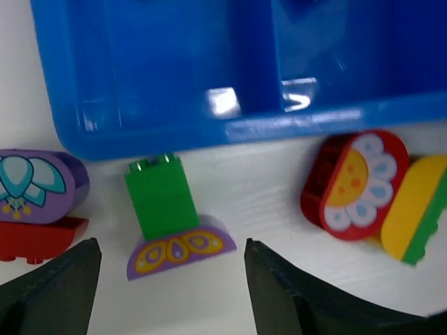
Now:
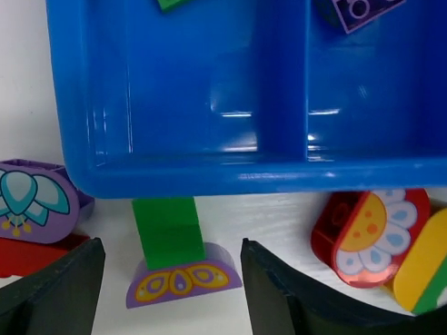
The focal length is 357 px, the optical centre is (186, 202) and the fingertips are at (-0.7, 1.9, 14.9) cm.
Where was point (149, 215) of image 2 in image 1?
[143, 187]
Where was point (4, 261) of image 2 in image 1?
[7, 244]
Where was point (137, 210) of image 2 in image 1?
[131, 184]
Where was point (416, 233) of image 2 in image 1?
[398, 184]
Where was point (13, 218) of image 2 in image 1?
[12, 201]
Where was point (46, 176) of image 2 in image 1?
[42, 158]
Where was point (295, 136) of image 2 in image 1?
[271, 91]
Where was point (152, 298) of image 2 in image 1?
[151, 268]
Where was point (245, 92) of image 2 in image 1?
[223, 61]
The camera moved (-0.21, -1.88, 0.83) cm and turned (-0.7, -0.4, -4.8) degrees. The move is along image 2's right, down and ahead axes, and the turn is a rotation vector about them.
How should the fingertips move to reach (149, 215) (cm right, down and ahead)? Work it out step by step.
Match in image 1: (143, 187)
Lens distortion: small
Without the rotation = (143, 187) rotated by (0.7, 0.4, 4.8) degrees = (147, 179)
Parallax in y = 179 - 215 = -36 px
Pixels from centre = 179 - 202 = -23 px
Depth = (focal length * move down - pixels from centre * move ahead) / parallax = (357 * (-1.88) - (-23) * 0.83) / (-36) = (-671.16 - (-19.09)) / (-36) = -652.07 / (-36) = 18.1 cm
Right of the camera = (x - centre x) * depth / focal length = (149 - 186) * 18.1 / 357 = -1.9 cm
Down from the camera = (y - centre y) * depth / focal length = (215 - 202) * 18.1 / 357 = 0.7 cm
From the fingertips = (right, down, depth) - fingertips = (-1.9, 0.7, 18.1) - (-0.7, 1.9, 14.9) = (-1.2, -1.2, 3.2) cm
Is that point where the fingertips would close? no
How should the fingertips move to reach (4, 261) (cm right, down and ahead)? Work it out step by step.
Match in image 1: (7, 244)
Lens distortion: small
Without the rotation = (7, 244) rotated by (0.7, 0.4, 4.8) degrees = (8, 225)
Parallax in y = 225 - 261 = -36 px
Pixels from centre = 225 - 202 = 23 px
Depth = (focal length * move down - pixels from centre * move ahead) / parallax = (357 * (-1.88) - 23 * 0.83) / (-36) = (-671.16 - 19.09) / (-36) = -690.25 / (-36) = 19.2 cm
Right of the camera = (x - centre x) * depth / focal length = (4 - 186) * 19.2 / 357 = -9.8 cm
Down from the camera = (y - centre y) * depth / focal length = (261 - 202) * 19.2 / 357 = 3.2 cm
From the fingertips = (right, down, depth) - fingertips = (-9.8, 3.2, 19.2) - (-0.7, 1.9, 14.9) = (-9.1, 1.3, 4.3) cm
Is that point where the fingertips would close? no
